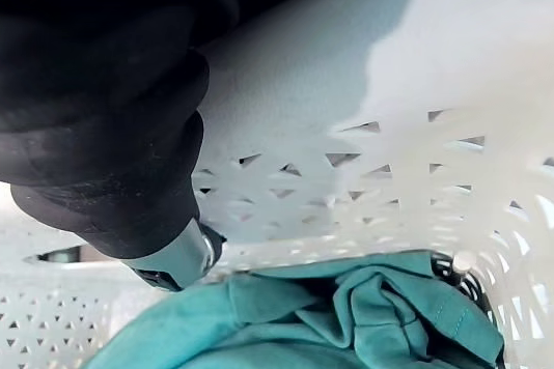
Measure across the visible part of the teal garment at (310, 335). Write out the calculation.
Real span ≈ 21.3 cm
Edges: (115, 335), (501, 335)
Span in pixels = 501 - 115 = 386 px
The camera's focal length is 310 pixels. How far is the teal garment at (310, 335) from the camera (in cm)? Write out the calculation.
Distance from the camera = focal length * real span / span in pixels = 310 * 21.3 / 386 = 17.1 cm
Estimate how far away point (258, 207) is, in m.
0.111
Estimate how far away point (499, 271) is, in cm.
13.4
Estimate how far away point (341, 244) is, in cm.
14.9
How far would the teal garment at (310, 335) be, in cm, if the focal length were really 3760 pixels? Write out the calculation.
Distance from the camera = focal length * real span / span in pixels = 3760 * 21.3 / 386 = 207.5 cm
